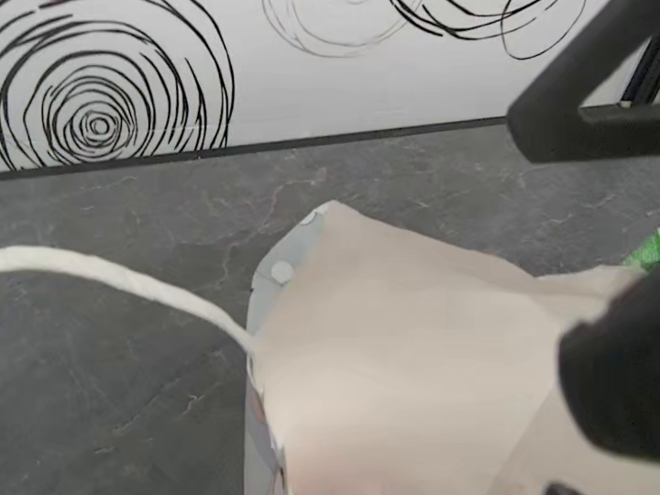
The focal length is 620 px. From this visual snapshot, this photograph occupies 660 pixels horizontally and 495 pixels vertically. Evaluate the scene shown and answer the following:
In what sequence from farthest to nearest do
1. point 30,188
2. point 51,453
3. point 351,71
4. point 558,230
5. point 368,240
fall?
point 351,71 > point 558,230 > point 30,188 > point 51,453 > point 368,240

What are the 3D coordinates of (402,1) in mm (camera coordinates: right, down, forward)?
(81, -263, 684)

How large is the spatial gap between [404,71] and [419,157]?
0.352 feet

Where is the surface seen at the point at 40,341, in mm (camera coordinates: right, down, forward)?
(-220, 65, 456)

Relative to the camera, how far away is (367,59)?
0.710 metres

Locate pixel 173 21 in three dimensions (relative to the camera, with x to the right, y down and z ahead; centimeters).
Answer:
(-16.0, -21.6, 59.1)

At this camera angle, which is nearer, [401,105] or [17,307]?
[17,307]

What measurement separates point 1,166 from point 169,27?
0.222 m

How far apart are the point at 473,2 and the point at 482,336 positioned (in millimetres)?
563

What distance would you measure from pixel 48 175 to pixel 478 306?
0.508m

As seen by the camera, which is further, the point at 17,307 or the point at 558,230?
the point at 558,230

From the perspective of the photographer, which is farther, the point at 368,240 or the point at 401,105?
the point at 401,105

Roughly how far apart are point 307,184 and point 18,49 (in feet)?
1.027

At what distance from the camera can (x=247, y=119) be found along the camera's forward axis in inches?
27.41

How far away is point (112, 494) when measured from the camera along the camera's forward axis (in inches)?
15.56

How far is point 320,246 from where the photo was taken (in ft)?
0.697

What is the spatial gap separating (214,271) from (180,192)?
105 millimetres

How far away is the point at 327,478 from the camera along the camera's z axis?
0.347 meters

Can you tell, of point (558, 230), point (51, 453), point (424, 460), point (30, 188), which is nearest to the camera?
point (424, 460)

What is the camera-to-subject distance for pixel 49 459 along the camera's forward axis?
1.316 ft

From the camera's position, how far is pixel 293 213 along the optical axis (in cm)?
61.2

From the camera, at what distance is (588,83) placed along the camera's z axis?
15.2 centimetres

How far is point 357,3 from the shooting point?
66.1 centimetres
